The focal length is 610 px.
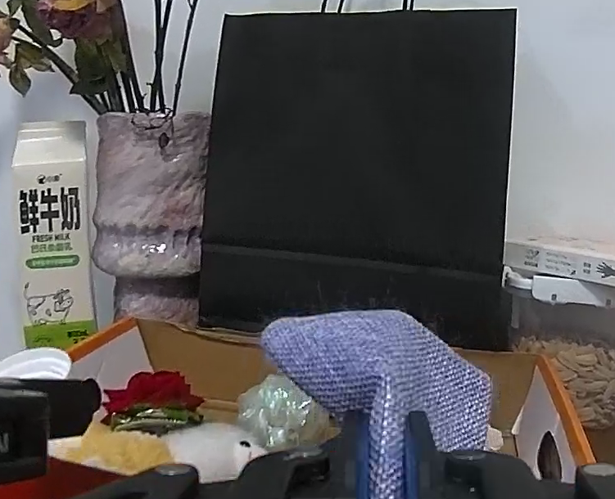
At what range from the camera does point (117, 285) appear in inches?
22.04

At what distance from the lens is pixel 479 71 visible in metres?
0.414

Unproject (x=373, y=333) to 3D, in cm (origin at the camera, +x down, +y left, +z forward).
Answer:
(2.3, -1.8, 16.3)

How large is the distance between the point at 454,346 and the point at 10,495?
1.071 ft

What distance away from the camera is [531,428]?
38.2cm

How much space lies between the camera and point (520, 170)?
0.526 metres

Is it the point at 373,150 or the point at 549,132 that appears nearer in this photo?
the point at 373,150

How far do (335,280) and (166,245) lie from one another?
15.3 cm

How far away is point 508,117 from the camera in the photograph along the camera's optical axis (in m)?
0.407

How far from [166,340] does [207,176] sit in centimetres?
14.0

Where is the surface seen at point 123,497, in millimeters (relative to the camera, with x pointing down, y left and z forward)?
(35, 28, 80)

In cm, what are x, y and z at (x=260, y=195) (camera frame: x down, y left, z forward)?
(-4.3, 3.9, 49.4)

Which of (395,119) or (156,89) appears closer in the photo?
(395,119)

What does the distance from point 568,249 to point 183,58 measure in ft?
1.345

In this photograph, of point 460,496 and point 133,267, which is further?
point 133,267

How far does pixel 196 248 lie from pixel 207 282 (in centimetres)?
3.5

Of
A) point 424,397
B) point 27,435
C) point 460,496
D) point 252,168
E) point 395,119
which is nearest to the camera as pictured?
point 460,496

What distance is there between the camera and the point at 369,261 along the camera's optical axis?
46.8 cm

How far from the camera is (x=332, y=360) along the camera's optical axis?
0.158m

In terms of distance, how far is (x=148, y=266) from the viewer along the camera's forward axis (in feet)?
1.705

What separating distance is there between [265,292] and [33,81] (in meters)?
0.445

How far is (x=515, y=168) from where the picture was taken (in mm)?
527

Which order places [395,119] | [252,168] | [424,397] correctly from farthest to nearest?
[252,168] → [395,119] → [424,397]
